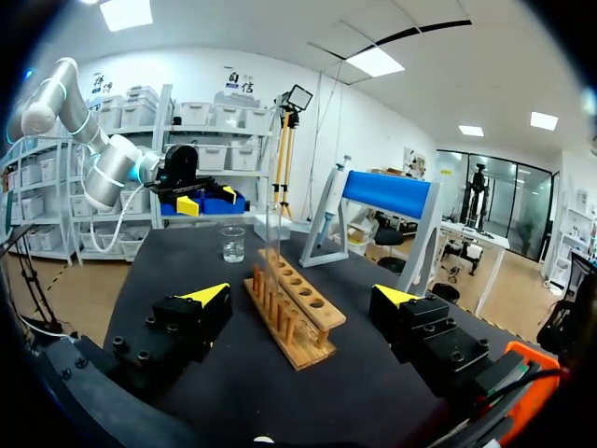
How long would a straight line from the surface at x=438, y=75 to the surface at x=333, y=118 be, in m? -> A straight line from the surface at x=438, y=75 to the surface at x=333, y=118 would be 1.833 m long.
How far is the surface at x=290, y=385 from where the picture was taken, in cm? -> The surface at x=290, y=385 lies at roughly 18.6 cm from the camera.
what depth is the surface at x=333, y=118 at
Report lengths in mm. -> The surface at x=333, y=118 sits 2801 mm from the camera.
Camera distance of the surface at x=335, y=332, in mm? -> The range from the camera to the surface at x=335, y=332 is 295 mm.
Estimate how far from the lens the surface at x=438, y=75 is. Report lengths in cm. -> The camera is separated from the surface at x=438, y=75 by 163.6 cm.
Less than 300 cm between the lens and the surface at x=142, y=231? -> yes
